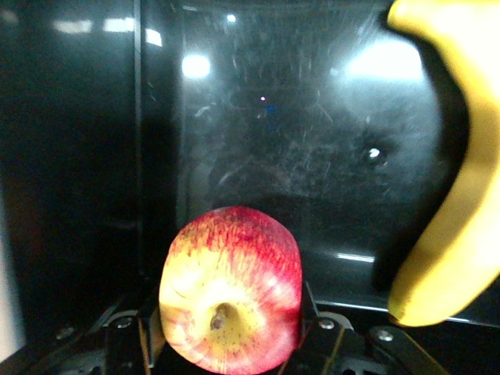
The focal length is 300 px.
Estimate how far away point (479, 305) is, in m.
0.21
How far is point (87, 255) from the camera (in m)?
0.16
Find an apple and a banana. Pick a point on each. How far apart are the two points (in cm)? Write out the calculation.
Apple: pixel (231, 283), depth ≈ 12.1 cm
Banana: pixel (451, 263), depth ≈ 16.4 cm
Gap in the image plane ≈ 11.8 cm
Depth gap = 16.4 - 12.1 = 4.3 cm
Distance = √(gap in the image plane² + depth gap²) = √(11.8² + 4.3²) = 12.6 cm
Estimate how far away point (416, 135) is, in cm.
18.1
